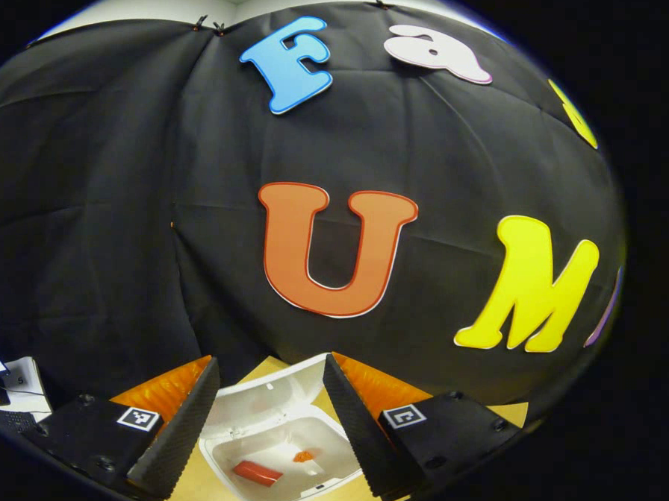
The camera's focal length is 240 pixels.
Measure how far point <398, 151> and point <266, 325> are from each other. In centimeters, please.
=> 51.7 cm
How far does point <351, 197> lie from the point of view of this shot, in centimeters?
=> 41.8 cm
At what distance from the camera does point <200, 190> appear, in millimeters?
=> 498 mm
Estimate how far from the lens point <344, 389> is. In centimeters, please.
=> 10.0 cm
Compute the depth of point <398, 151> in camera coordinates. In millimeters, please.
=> 376 mm
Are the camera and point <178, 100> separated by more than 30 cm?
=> yes
